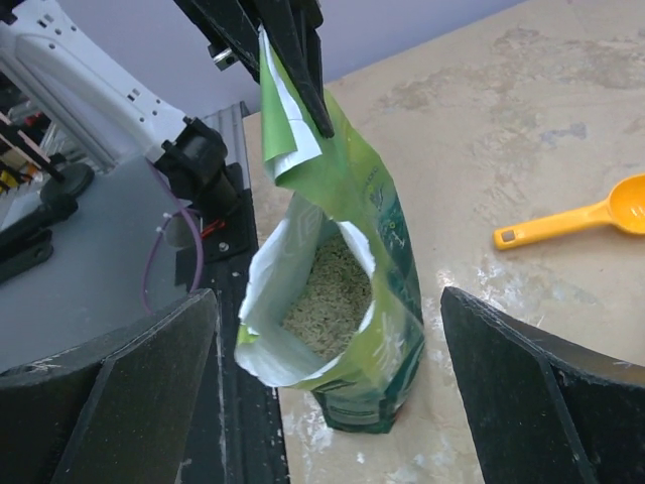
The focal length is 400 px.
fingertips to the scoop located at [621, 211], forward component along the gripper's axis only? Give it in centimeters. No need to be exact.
21
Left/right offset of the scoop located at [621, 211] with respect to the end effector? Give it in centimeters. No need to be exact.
right 30
